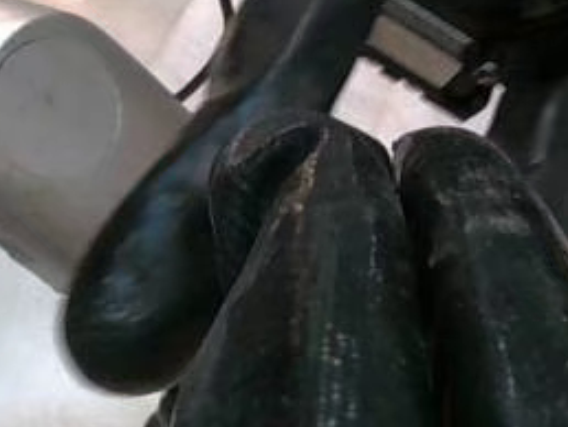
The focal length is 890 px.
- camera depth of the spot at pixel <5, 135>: 30.3 centimetres
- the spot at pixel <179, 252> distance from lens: 10.4 centimetres
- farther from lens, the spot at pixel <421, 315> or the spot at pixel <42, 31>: the spot at pixel <42, 31>
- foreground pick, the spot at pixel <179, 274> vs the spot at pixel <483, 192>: the spot at pixel <483, 192>
